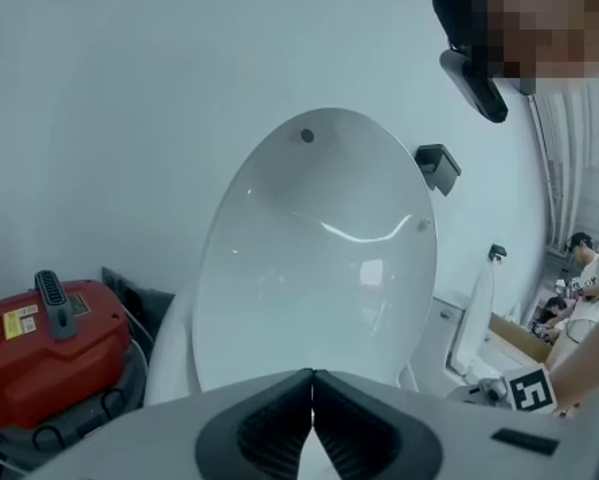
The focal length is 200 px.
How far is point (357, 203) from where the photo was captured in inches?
10.00

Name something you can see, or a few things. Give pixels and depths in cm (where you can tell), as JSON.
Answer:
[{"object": "raised lid", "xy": [320, 254], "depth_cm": 22.9}, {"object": "red machine", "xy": [44, 347]}]

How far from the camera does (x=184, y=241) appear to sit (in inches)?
18.45

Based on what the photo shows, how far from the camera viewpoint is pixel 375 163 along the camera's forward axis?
26.3cm

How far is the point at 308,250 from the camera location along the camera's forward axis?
0.720 ft

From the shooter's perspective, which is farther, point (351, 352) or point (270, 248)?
point (351, 352)

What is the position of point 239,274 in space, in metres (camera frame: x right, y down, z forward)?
(-0.054, 0.030, 0.176)

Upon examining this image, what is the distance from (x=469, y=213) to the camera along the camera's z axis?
0.897 metres

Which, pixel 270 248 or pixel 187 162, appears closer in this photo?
pixel 270 248

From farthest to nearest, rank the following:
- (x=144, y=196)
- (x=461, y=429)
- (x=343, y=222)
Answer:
(x=144, y=196), (x=343, y=222), (x=461, y=429)

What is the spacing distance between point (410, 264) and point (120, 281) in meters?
0.597

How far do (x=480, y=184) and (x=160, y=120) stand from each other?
1.394m

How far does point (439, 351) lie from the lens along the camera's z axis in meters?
0.563

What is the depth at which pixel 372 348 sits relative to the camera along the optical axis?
27.9cm

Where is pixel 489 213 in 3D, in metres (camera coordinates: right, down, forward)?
(1.188, -0.217, 1.002)

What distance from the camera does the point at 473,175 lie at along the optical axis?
0.849m

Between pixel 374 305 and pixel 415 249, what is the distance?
12.4 cm

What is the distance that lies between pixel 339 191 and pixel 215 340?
0.677 ft
